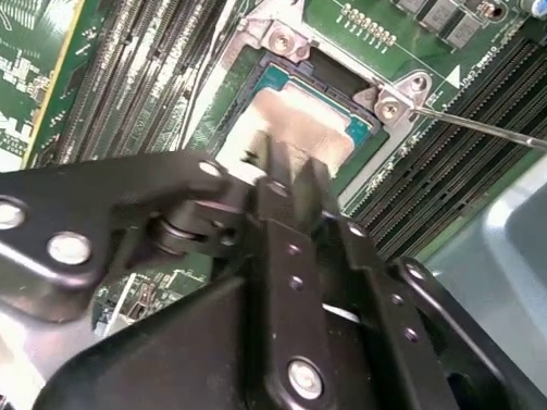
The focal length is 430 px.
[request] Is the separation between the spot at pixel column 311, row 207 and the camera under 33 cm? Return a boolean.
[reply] True
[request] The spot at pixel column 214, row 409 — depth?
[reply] 5.9 cm
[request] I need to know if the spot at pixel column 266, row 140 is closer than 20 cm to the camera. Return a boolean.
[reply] True
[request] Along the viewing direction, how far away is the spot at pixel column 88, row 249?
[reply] 6.8 cm
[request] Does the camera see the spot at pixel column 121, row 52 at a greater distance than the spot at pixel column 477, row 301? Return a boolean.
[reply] False
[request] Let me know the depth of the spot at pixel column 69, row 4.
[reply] 14.1 cm
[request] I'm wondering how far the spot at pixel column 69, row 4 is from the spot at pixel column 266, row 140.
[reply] 8.1 cm
